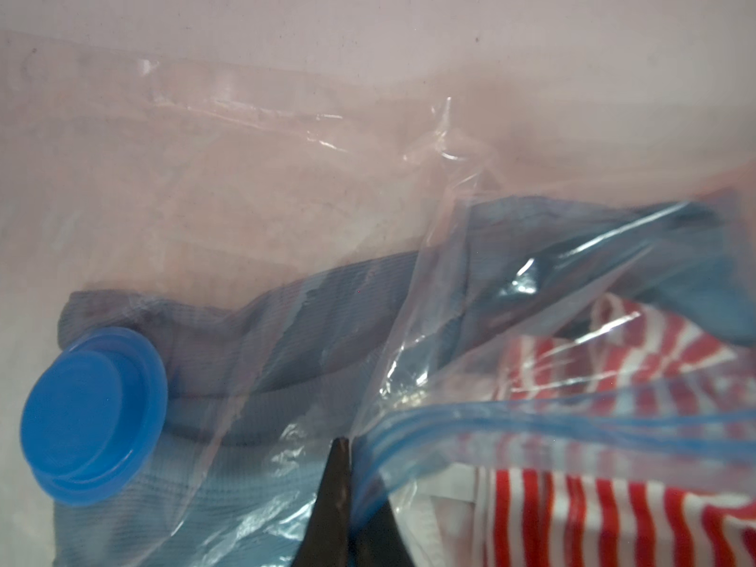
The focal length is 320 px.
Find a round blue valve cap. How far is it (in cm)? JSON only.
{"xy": [91, 417], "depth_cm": 10.2}
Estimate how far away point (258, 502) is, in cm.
12.6
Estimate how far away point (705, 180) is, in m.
0.143
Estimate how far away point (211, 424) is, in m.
0.129
